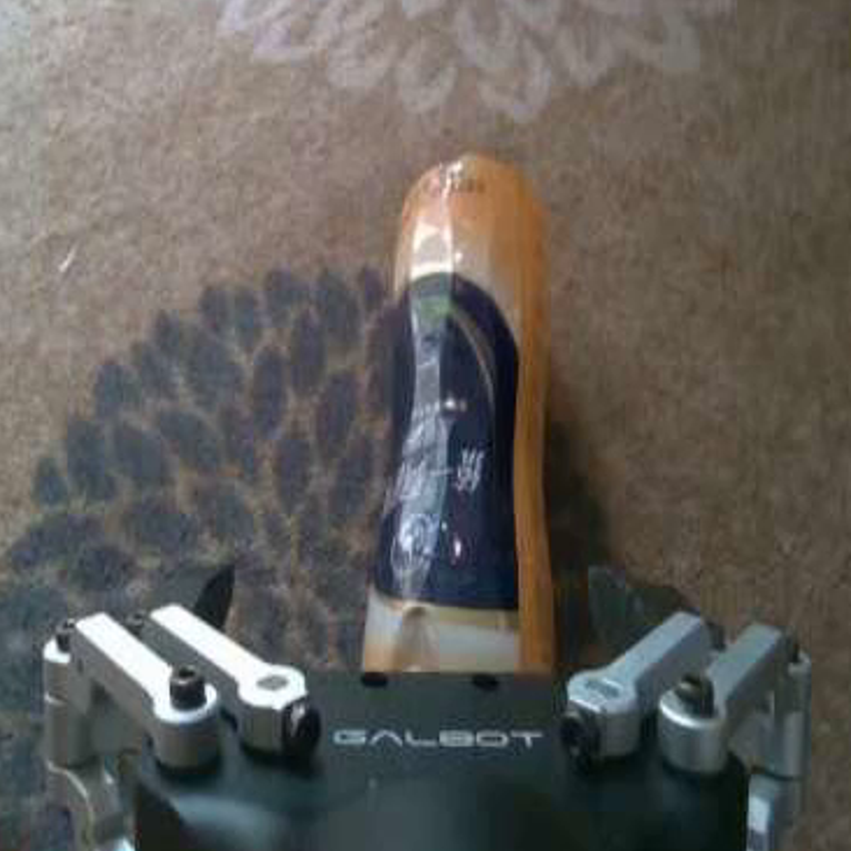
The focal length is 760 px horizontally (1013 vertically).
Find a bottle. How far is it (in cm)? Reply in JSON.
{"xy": [461, 577], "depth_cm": 23.6}
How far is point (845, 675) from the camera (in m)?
0.271
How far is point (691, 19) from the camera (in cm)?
47.6
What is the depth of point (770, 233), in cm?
38.8
